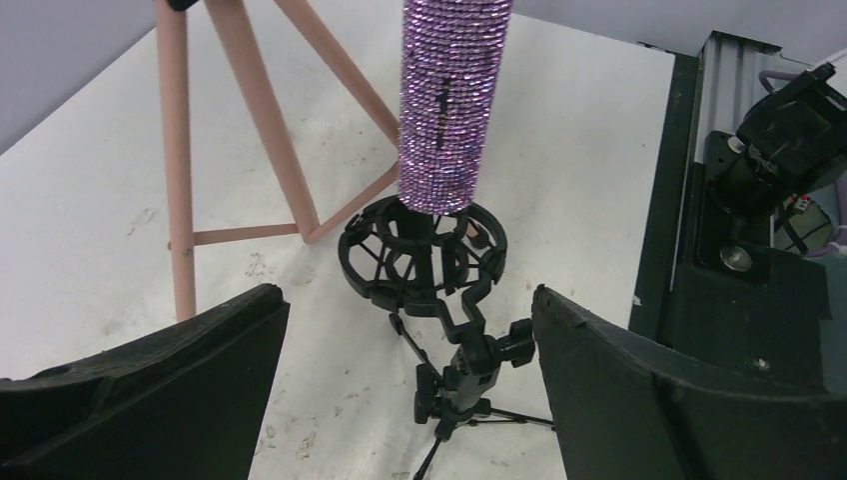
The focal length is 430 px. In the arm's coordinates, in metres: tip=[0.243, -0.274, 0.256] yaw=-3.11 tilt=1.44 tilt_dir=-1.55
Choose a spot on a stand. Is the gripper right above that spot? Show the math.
Stand: at (468, 377)
Where the gripper would land: (408, 421)
Error right in the image ≈ 0.029 m
Error up in the image ≈ -0.011 m (measured parallel to the ground, though from here the point appears above the landing spot)
Image right, in the arm's axes = (cos(yaw), sin(yaw)) = (cos(-3.11), sin(-3.11)) = (-1.000, -0.032)
Image up, in the arm's axes = (-sin(yaw), cos(yaw)) = (0.032, -1.000)
Move = error right × image right + error up × image up = 0.029 × (-1.000, -0.032) + (-0.011) × (0.032, -1.000) = (-0.029, 0.010) m
Target = tip + move = (0.243, -0.274) + (-0.029, 0.010) = (0.214, -0.264) m
Distance to move = √((-0.029)² + 0.010²) = 0.031 m
Lined up (within 0.02 m)? 0.031 ≥ 0.02, so no
